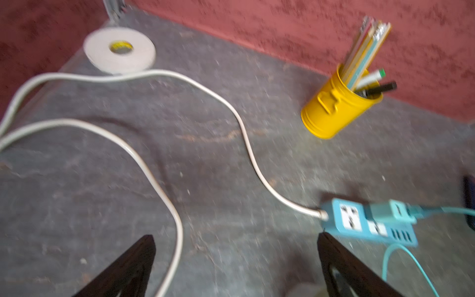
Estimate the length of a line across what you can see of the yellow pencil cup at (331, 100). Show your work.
Actual span ≈ 8.5 cm
Edge pixels: (319, 90), (353, 119)
Span in pixels = √((353 − 319)² + (119 − 90)²) = 45 px
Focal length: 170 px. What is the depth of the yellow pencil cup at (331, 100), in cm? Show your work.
Depth = focal length × actual span / span in pixels = 170 × 8.5 / 45 = 32.1 cm
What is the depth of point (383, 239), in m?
0.272
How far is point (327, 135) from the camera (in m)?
0.370
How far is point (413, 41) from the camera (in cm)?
41.5
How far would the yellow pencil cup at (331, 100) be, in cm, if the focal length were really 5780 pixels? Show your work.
Depth = focal length × actual span / span in pixels = 5780 × 8.5 / 45 = 1091.8 cm
